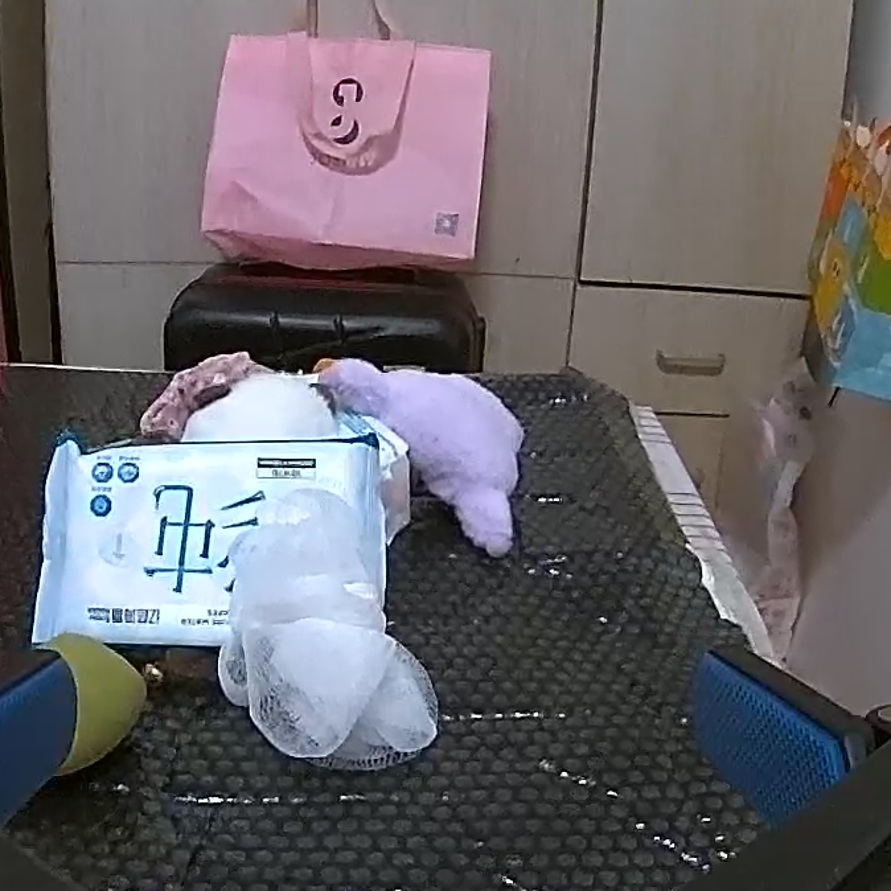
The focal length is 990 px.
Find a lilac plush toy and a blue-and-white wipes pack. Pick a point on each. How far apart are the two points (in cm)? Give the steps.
Lilac plush toy: at (464, 435), depth: about 43.0 cm
Blue-and-white wipes pack: at (142, 525), depth: about 34.9 cm
Gap in the image plane: about 12.7 cm
Depth gap = 43.0 - 34.9 = 8.1 cm
Straight-line distance = sqrt(gap in the image plane^2 + depth gap^2) = sqrt(12.7^2 + 8.1^2) = 15.1 cm
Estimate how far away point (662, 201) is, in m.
1.218
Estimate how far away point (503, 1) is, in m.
1.109
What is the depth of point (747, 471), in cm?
130.8
